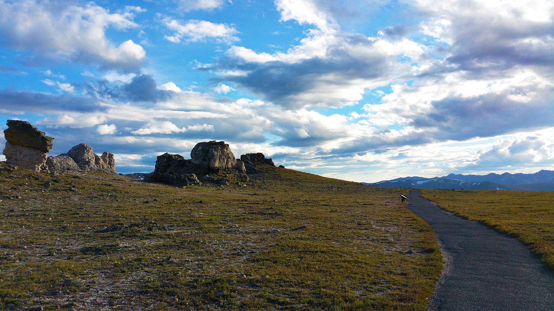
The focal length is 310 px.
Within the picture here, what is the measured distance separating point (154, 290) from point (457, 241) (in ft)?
78.5

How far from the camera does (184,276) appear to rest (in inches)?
640

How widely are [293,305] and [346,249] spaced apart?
34.2ft

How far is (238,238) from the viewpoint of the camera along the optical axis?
2553cm

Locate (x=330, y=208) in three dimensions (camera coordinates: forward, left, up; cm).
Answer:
(4962, -868, -858)

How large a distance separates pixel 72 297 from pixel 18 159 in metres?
54.1

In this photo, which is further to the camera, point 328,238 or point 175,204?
point 175,204

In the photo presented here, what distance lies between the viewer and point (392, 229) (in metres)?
32.1

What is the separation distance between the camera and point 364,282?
15766 millimetres

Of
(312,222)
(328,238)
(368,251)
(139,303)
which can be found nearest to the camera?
(139,303)

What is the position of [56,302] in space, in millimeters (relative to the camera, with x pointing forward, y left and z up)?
(12852, 9218, -6139)

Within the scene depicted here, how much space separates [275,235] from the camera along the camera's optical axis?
88.1ft

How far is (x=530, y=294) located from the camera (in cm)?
1397

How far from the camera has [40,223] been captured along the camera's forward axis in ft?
89.5

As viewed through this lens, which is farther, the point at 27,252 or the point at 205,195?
the point at 205,195

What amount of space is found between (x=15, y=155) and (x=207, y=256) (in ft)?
174

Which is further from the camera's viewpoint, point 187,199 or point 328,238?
point 187,199

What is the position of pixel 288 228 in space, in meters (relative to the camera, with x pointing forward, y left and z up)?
(30.62, -1.14, -7.27)

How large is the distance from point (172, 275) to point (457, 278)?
15120 mm

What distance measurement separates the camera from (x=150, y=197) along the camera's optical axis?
4975cm

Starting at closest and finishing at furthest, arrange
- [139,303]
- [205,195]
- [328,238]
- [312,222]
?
[139,303] < [328,238] < [312,222] < [205,195]

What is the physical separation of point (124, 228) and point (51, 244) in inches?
243

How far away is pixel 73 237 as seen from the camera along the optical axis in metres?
23.8
